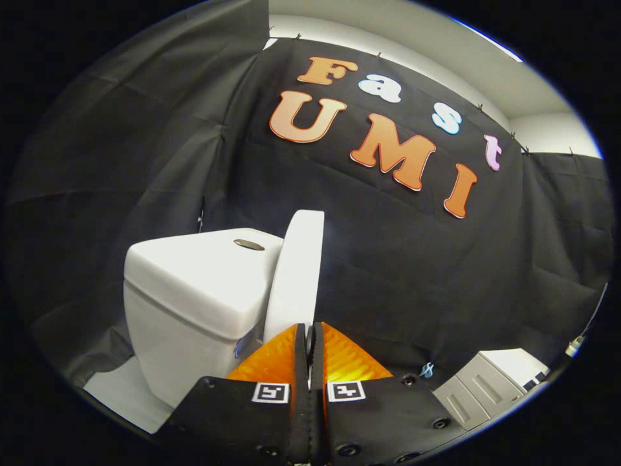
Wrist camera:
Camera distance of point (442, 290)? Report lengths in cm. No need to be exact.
99 cm
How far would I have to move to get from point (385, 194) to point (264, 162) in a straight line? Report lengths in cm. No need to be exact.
62 cm
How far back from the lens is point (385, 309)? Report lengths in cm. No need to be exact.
101 cm
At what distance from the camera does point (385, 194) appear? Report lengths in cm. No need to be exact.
97 cm
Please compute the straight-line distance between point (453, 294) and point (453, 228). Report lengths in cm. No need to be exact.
45 cm
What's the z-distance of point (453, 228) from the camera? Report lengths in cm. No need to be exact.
97 cm
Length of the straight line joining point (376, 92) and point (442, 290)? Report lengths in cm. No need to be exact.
135 cm
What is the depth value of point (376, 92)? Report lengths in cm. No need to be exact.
92 cm
